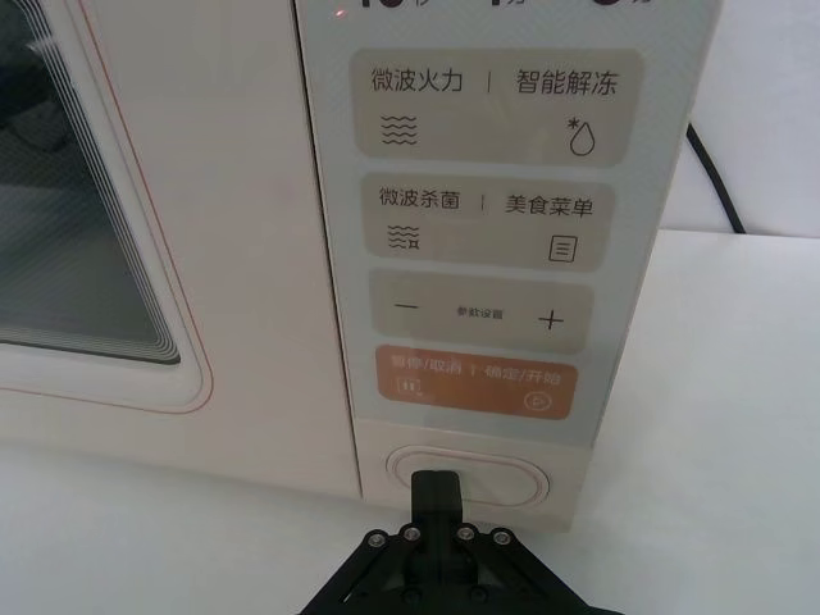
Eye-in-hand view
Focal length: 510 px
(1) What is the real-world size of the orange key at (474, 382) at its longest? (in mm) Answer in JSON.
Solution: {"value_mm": 59}
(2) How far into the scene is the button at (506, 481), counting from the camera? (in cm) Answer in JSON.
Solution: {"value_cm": 17.7}
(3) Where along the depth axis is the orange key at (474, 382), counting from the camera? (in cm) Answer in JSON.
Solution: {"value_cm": 15.2}
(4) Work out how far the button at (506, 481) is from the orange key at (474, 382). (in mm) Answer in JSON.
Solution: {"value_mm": 48}
